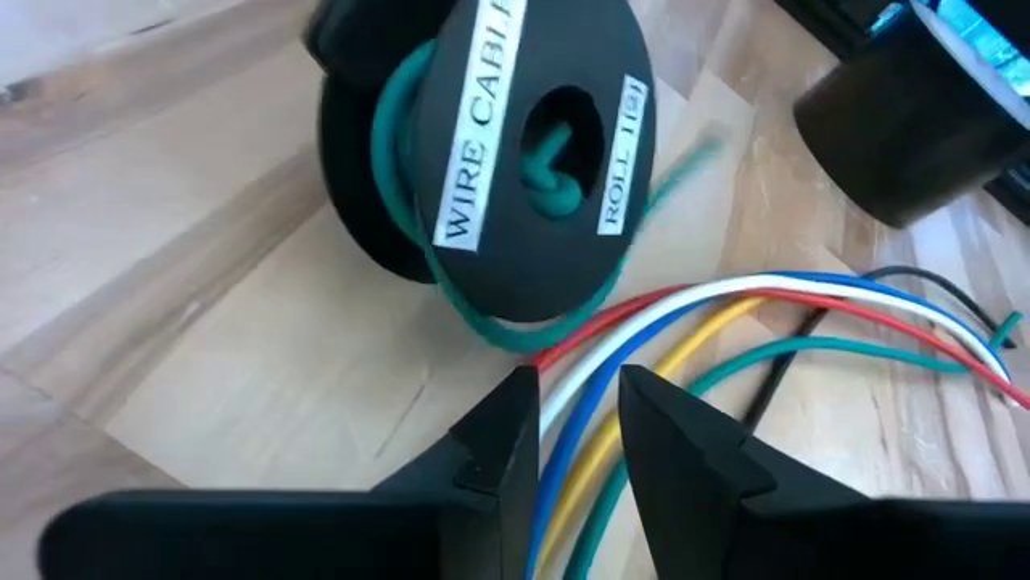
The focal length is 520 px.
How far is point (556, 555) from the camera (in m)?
0.10
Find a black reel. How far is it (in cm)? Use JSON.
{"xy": [541, 65], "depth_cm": 9.0}
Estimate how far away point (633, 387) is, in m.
0.09
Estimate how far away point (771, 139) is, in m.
0.27
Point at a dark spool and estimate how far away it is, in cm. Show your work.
Position in the image: (913, 136)
Edges: (856, 54), (969, 189)
Apparent span = √((969 − 856)² + (189 − 54)²) = 176 px
Real span ≈ 9.6 cm
Distance = focal length × real span / apparent span = 520 × 9.6 / 176 = 28.4 cm
